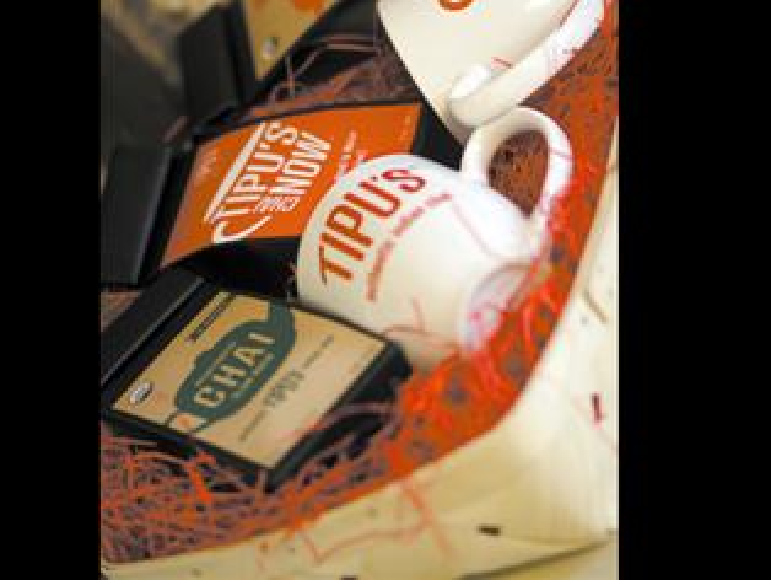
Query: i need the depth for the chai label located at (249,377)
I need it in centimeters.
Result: 73.3 cm
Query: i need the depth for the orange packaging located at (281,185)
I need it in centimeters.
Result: 81.5 cm
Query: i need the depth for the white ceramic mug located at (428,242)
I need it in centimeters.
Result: 70.9 cm
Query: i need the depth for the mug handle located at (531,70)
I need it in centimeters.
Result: 76.1 cm
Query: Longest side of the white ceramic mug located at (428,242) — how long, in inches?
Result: 4.6 in
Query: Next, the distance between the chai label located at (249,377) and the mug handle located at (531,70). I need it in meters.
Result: 0.174 m
